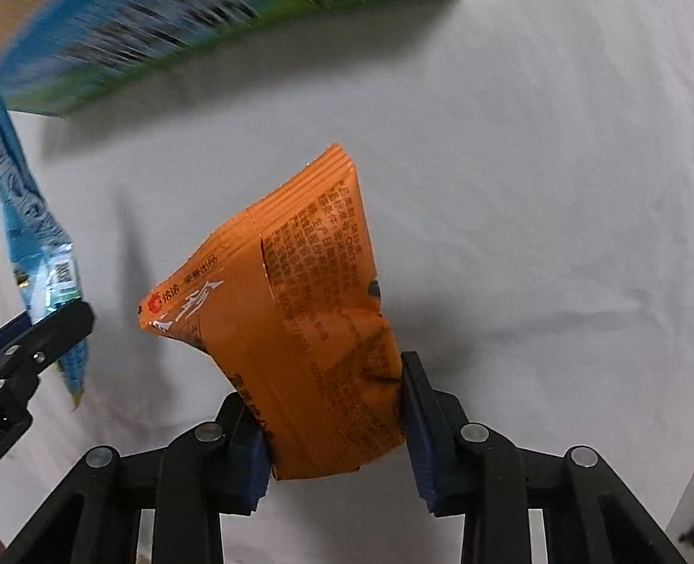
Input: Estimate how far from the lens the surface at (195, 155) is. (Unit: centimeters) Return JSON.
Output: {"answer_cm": 20.2}
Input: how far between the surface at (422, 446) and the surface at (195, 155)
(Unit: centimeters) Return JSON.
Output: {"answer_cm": 19.8}
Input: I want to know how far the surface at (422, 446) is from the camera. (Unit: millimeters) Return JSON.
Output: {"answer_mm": 83}
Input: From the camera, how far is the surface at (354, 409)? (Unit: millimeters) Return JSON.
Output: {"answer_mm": 99}
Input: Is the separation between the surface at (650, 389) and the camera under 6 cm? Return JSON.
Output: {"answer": false}
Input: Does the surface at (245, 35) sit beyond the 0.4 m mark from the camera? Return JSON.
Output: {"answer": false}
